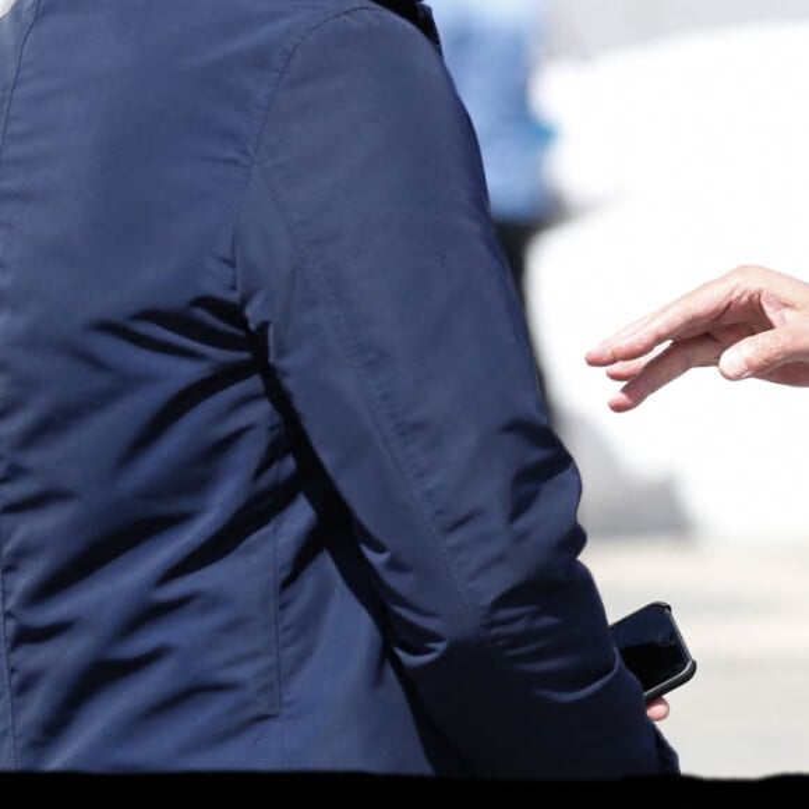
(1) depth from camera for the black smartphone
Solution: About 233 centimetres.
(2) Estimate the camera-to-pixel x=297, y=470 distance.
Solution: About 207 centimetres.
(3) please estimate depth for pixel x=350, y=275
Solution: About 200 centimetres.
